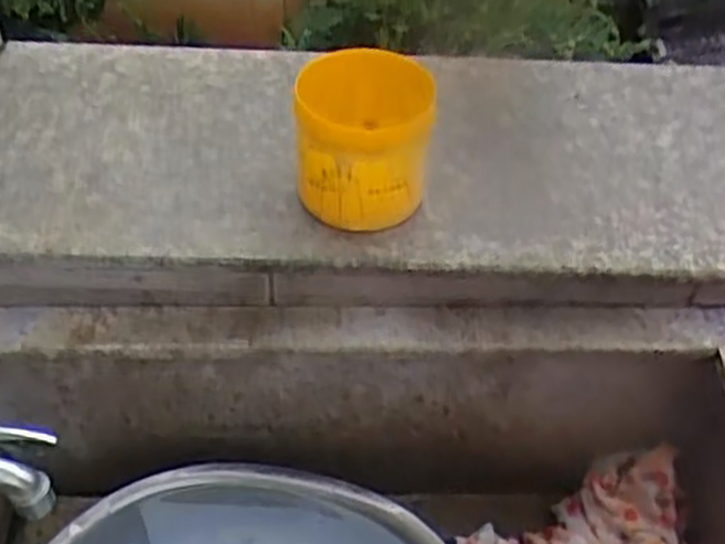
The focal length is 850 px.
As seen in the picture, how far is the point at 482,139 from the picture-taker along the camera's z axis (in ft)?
2.136

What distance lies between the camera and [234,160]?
656 millimetres

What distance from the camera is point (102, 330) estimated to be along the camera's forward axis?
59.4cm

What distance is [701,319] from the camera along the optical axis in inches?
23.61

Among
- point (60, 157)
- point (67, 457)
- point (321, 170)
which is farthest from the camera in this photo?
point (67, 457)

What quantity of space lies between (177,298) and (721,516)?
433 mm

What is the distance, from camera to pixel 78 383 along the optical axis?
24.58 inches

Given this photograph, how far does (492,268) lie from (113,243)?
25.7 cm

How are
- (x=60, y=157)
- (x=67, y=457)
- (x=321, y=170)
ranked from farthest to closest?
1. (x=67, y=457)
2. (x=60, y=157)
3. (x=321, y=170)

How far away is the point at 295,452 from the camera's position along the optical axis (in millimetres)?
695

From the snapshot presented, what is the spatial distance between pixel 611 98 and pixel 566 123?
2.34 inches

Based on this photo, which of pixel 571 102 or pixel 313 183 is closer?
pixel 313 183

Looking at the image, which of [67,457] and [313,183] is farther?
[67,457]

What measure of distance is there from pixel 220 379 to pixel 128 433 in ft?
0.382

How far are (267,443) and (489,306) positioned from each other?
0.218 meters

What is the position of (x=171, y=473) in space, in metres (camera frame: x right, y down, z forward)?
(-0.144, 0.152, 0.636)

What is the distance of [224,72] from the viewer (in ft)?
2.337

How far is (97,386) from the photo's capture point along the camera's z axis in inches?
24.74

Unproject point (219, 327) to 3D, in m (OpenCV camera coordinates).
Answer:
(-0.100, 0.038, 0.589)

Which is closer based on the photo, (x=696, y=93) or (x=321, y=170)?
(x=321, y=170)

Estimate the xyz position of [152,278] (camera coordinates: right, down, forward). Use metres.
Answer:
(-0.145, 0.005, 0.584)

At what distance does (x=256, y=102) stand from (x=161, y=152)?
9.2cm

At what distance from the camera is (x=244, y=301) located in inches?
24.09
